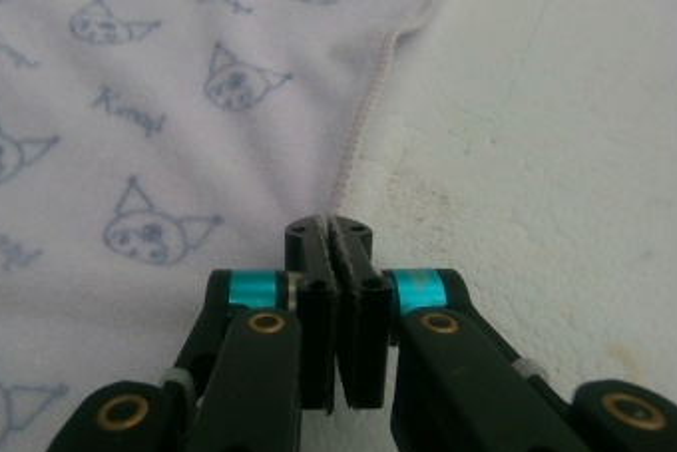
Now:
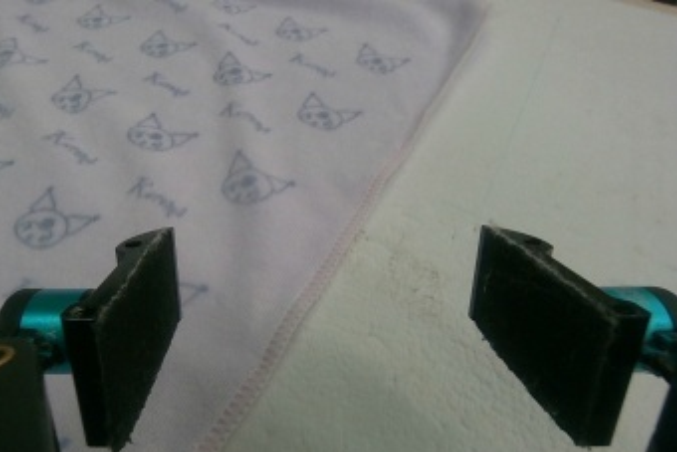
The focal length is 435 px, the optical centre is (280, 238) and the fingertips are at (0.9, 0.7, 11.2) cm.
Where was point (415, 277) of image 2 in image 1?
[420, 204]
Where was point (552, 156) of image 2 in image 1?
[590, 45]
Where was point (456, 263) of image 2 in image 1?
[471, 185]
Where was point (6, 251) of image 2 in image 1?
out of view
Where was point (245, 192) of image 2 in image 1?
[236, 95]
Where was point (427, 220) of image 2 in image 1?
[436, 130]
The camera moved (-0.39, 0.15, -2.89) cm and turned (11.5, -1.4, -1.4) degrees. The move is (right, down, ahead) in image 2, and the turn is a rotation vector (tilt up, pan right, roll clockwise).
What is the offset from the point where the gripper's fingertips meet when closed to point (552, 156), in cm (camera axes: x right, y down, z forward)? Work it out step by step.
Same point in image 1: (590, 45)
Lens distortion: small
Corrected for the turn = (590, 45) rotated by (-11.5, 1.4, 1.4) degrees = (589, 147)
Parallax in x = 589 - 552 = 37 px
Pixels from centre = 589 - 280 = 309 px
Depth = (focal length · move right - pixels from centre · move ahead) / parallax = (435 · (-0.39) - 309 · (-2.89)) / 37 = (-169.65 - (-893.01)) / 37 = 723.36 / 37 = 19.6 cm
Right of the camera = (x - centre x) · depth / focal length = (552 - 280) · 19.6 / 435 = 12.3 cm
Down from the camera = (y - centre y) · depth / focal length = (156 - 238) · 19.6 / 435 = -3.7 cm
Offset = (right, down, depth) - fingertips = (12.3, -3.7, 19.6) - (0.9, 0.7, 11.2) = (11.4, -4.4, 8.4) cm
If I closed now, would that point be between the fingertips? no
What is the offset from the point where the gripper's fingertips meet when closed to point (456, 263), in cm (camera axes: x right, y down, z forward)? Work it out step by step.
Same point in image 1: (471, 185)
Lens distortion: small
Corrected for the turn = (471, 185) rotated by (-11.5, 1.4, 1.4) degrees = (483, 277)
Parallax in x = 483 - 456 = 27 px
Pixels from centre = 483 - 280 = 203 px
Depth = (focal length · move right - pixels from centre · move ahead) / parallax = (435 · (-0.39) - 203 · (-2.89)) / 27 = (-169.65 - (-586.67)) / 27 = 417.02 / 27 = 15.4 cm
Right of the camera = (x - centre x) · depth / focal length = (456 - 280) · 15.4 / 435 = 6.2 cm
Down from the camera = (y - centre y) · depth / focal length = (263 - 238) · 15.4 / 435 = 0.9 cm
Offset = (right, down, depth) - fingertips = (6.2, 0.9, 15.4) - (0.9, 0.7, 11.2) = (5.3, 0.2, 4.2) cm
If I closed now, would that point be between the fingertips? no
